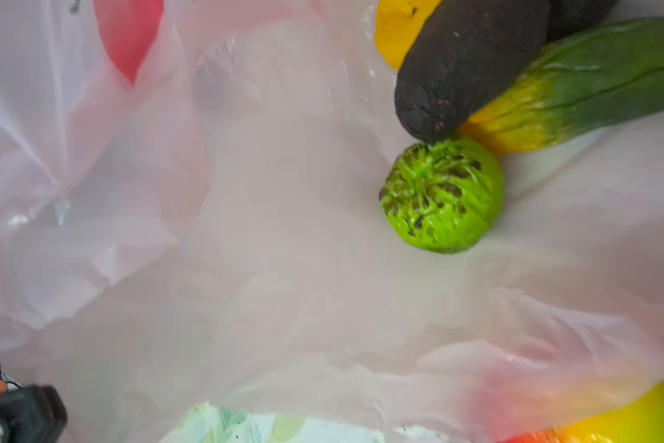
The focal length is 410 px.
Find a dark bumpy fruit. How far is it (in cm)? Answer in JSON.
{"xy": [484, 33], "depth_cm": 19.7}
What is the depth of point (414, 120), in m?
0.219
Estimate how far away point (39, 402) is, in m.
0.151
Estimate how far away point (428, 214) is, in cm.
22.9
